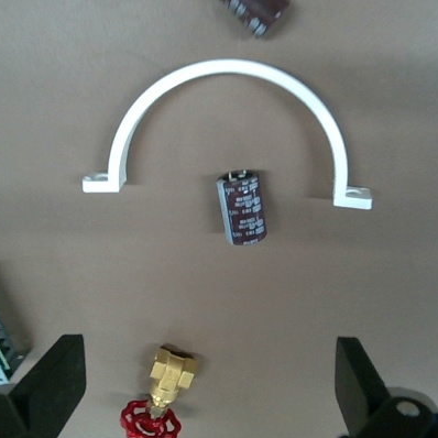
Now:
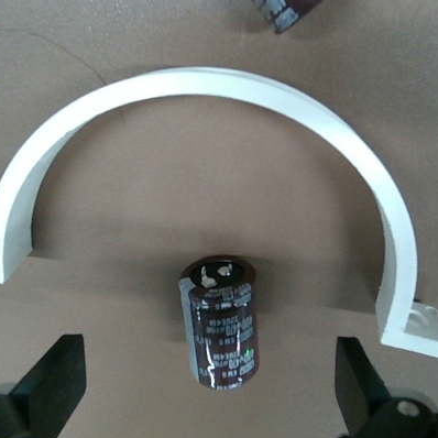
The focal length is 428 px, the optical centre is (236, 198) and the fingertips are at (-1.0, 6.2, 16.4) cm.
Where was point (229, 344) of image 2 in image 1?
[248, 213]
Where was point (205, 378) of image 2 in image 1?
[236, 238]
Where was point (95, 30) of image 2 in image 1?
[160, 47]
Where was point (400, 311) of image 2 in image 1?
[340, 186]
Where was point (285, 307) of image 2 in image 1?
[280, 200]
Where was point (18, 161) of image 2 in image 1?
[125, 120]
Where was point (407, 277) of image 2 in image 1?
[342, 165]
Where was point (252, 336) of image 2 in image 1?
[261, 209]
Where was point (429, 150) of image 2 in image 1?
[346, 93]
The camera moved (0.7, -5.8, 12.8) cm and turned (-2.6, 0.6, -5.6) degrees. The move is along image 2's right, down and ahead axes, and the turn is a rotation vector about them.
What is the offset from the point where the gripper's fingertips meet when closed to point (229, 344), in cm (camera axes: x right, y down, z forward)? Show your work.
Same point in image 1: (248, 213)
Lens distortion: small
Without the rotation = (248, 213) rotated by (2.6, -0.6, 5.6) degrees = (243, 194)
Parallax in y = 194 - 344 = -150 px
Pixels from centre = 194 - 198 = -4 px
Depth = (focal length × move down - pixels from centre × move ahead) / parallax = (428 × (-5.8) - (-4) × 12.8) / (-150) = (-2482.4 - (-51.2)) / (-150) = -2431.2 / (-150) = 16.2 cm
Right of the camera = (x - centre x) × depth / focal length = (229 - 236) × 16.2 / 428 = -0.3 cm
Down from the camera = (y - centre y) × depth / focal length = (344 - 198) × 16.2 / 428 = 5.5 cm
From the fingertips = (right, down, depth) - fingertips = (-0.3, 5.5, 16.2) - (-1.0, 6.2, 16.4) = (0.7, -0.7, -0.2) cm
Would closing now pinch that exact spot? yes
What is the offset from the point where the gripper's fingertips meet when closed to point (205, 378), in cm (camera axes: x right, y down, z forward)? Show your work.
Same point in image 1: (236, 238)
Lens distortion: small
Without the rotation = (236, 238) rotated by (2.6, -0.6, 5.6) degrees = (229, 218)
Parallax in y = 218 - 378 = -160 px
Pixels from centre = 218 - 198 = 20 px
Depth = (focal length × move down - pixels from centre × move ahead) / parallax = (428 × (-5.8) - 20 × 12.8) / (-160) = (-2482.4 - 256) / (-160) = -2738.4 / (-160) = 17.1 cm
Right of the camera = (x - centre x) × depth / focal length = (205 - 236) × 17.1 / 428 = -1.2 cm
Down from the camera = (y - centre y) × depth / focal length = (378 - 198) × 17.1 / 428 = 7.2 cm
From the fingertips = (right, down, depth) - fingertips = (-1.2, 7.2, 17.1) - (-1.0, 6.2, 16.4) = (-0.2, 1.0, 0.7) cm
Would closing now pinch that exact spot? maybe
